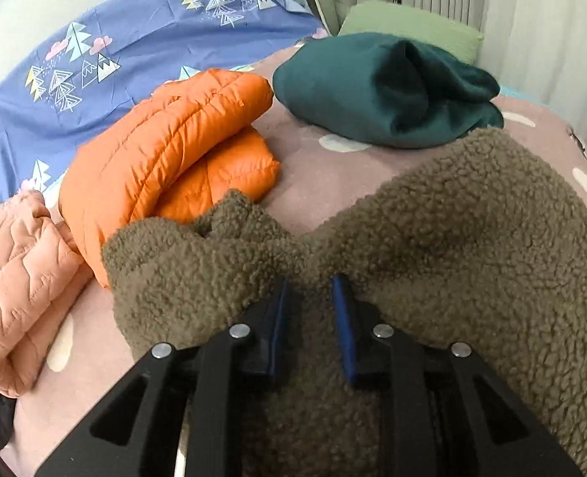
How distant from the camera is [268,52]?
27.83 inches

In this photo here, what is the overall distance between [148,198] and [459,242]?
20.0 cm

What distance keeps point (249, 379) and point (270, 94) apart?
0.26 m

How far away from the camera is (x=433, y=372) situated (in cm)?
6.3

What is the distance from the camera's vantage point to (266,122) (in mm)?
347

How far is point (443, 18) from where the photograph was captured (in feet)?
1.65

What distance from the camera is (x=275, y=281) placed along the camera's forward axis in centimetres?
11.9

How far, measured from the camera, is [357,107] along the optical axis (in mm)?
202

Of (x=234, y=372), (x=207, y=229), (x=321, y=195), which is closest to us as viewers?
(x=234, y=372)

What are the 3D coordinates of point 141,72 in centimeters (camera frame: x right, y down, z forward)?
(-48.3, -49.6, 56.8)

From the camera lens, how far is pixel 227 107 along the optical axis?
203 millimetres

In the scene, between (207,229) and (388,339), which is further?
(207,229)

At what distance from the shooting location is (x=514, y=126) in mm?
266

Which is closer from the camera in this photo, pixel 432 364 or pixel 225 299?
pixel 432 364

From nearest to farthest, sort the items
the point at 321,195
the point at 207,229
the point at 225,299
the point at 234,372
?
the point at 234,372 → the point at 225,299 → the point at 207,229 → the point at 321,195

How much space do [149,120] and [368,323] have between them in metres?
0.23

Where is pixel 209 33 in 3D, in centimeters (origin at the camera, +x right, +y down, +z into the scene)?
(-29.0, -66.0, 61.0)

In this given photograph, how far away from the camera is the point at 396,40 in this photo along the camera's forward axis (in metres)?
0.17

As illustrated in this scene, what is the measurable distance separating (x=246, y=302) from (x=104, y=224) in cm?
13.2

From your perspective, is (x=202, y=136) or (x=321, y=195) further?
(x=321, y=195)

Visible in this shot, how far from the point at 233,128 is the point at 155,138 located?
0.07 meters

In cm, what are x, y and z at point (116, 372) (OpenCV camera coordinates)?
(-14.0, 10.8, 14.6)
